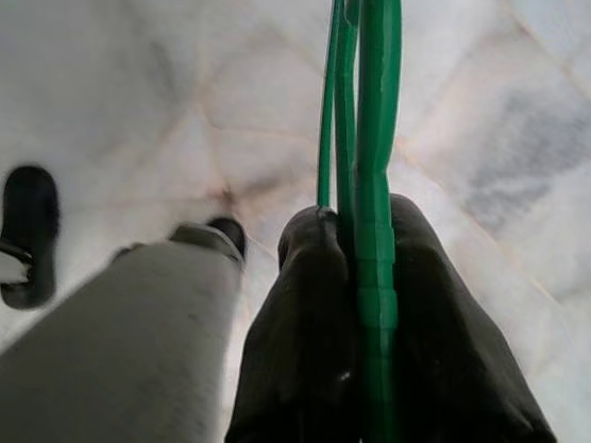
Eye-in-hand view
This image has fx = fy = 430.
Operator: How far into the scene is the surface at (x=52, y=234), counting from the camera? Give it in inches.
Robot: Approx. 22.6 in
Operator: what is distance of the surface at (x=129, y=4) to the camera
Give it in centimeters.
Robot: Approx. 55.1 cm
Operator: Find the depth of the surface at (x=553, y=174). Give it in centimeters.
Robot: Approx. 63.2 cm
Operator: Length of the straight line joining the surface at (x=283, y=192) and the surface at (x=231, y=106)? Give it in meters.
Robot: Approx. 0.135 m
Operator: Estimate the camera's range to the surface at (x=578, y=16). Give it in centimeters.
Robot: Approx. 60.5 cm
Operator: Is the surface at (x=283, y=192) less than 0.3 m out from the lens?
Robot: No
